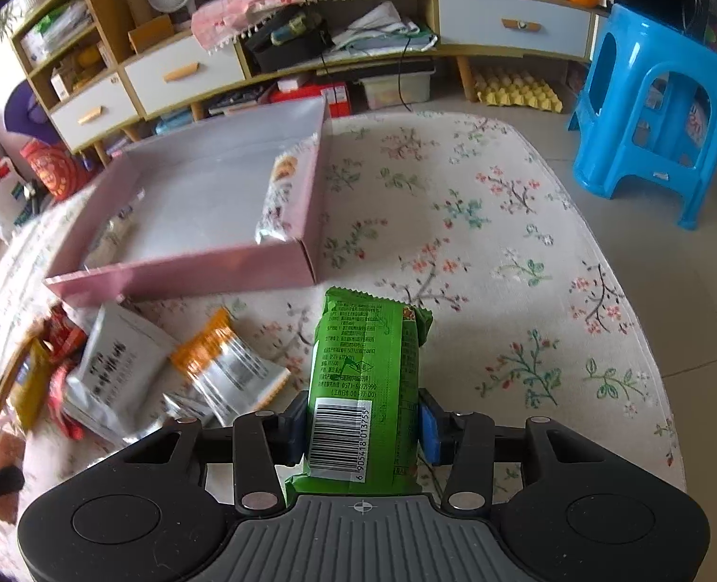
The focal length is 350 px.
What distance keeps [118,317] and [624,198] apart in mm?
978

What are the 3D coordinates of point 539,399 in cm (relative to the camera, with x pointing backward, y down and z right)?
(-16.5, 5.7, 9.7)

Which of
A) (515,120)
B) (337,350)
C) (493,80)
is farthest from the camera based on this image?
(493,80)

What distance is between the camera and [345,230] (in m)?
0.257

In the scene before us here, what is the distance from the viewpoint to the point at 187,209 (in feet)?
0.995

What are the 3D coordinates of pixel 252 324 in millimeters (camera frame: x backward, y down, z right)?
(-221, 21, -69)

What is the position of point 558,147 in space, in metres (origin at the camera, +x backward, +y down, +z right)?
(-0.799, -0.402, 0.543)

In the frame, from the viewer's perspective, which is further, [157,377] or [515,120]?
[515,120]

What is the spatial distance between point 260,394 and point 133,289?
5.48 inches

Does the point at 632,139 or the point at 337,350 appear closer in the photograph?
the point at 337,350

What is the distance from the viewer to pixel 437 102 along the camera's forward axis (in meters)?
0.970

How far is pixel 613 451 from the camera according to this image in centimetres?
13.8

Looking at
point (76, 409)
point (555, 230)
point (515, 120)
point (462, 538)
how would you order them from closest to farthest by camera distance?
1. point (462, 538)
2. point (76, 409)
3. point (555, 230)
4. point (515, 120)

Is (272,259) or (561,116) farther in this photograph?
(561,116)

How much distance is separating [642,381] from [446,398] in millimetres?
123

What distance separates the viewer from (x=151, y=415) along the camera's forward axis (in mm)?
192

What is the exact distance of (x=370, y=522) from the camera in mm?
50

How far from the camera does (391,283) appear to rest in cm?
22.4

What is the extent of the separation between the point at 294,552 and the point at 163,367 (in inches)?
8.21

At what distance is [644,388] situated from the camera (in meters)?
0.150

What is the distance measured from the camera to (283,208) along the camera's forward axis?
0.234 meters

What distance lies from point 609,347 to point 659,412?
5.4 cm

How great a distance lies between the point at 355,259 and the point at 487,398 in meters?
0.125
